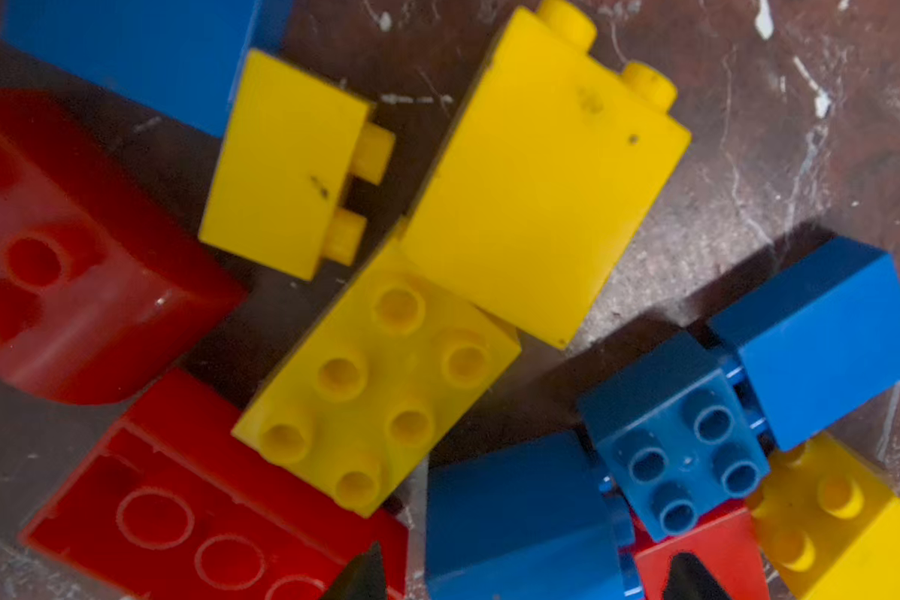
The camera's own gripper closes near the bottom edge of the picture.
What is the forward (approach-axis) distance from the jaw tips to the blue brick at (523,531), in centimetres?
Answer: 1.0 cm
